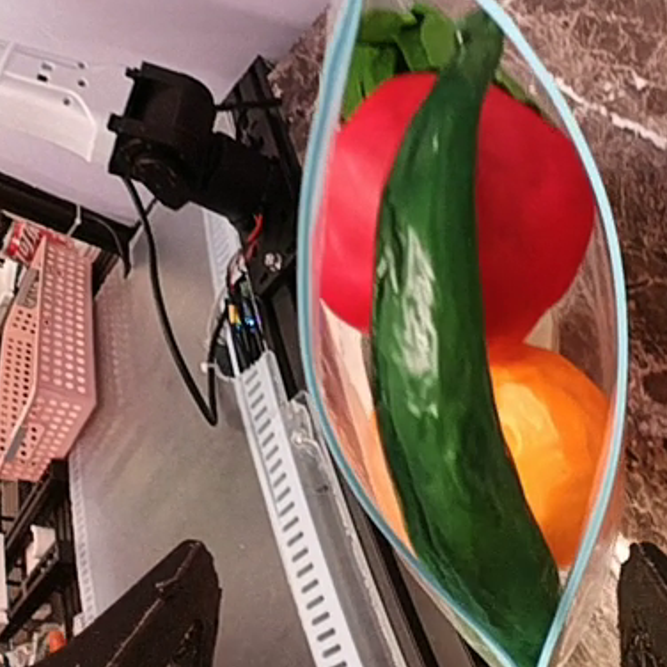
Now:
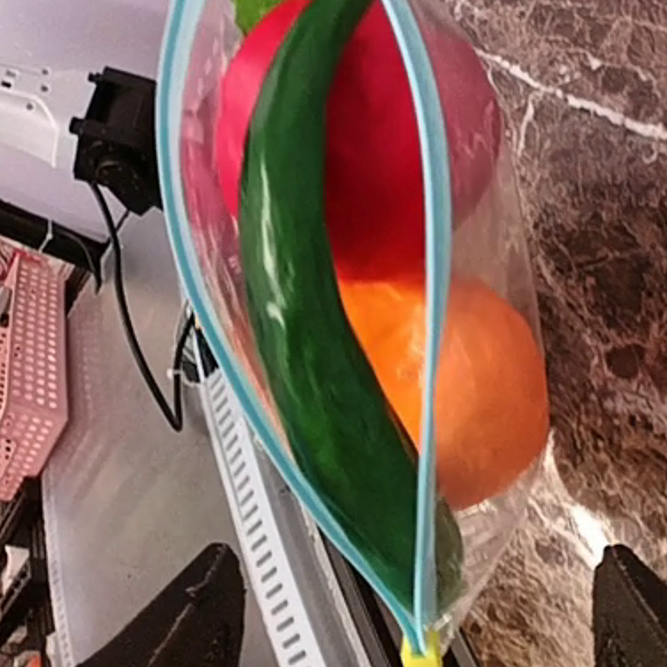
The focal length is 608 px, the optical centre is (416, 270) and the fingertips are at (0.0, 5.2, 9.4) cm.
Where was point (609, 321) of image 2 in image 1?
[647, 346]
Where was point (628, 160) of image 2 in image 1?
out of view
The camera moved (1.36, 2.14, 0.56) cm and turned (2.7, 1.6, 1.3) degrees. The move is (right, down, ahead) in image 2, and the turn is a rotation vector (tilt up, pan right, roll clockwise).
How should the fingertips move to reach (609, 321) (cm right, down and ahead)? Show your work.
Match in image 1: (647, 346)
Lens distortion: significant, but it mostly cancels in the depth
Corrected for the turn = (647, 346) rotated by (-2.7, -1.6, -1.3) degrees = (631, 369)
Shift in y = 369 − 321 = 48 px
Pixels from centre = 369 − 270 = 99 px
Depth = (focal length × move down − pixels from centre × move ahead) / shift = (608 × 2.14 − 99 × 0.56) / 48 = (1301.12 − 55.44) / 48 = 1245.68 / 48 = 26.0 cm
Right of the camera ≈ 8.6 cm
Down from the camera ≈ 2.3 cm
From the fingertips = (right, down, depth) − fingertips = (8.6, 2.3, 26.0) − (0.0, 5.2, 9.4) = (8.6, -2.9, 16.6) cm
Between the fingers? no
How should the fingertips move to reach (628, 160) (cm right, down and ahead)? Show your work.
Match in image 1: out of view, so can't triangulate
Estimated depth ≈ 26.8 cm
Right of the camera ≈ 9.9 cm
Down from the camera ≈ -5.1 cm
From the fingertips = (right, down, depth) − fingertips = (9.9, -5.1, 26.8) − (0.0, 5.2, 9.4) = (9.9, -10.3, 17.4) cm
Between the fingers? no
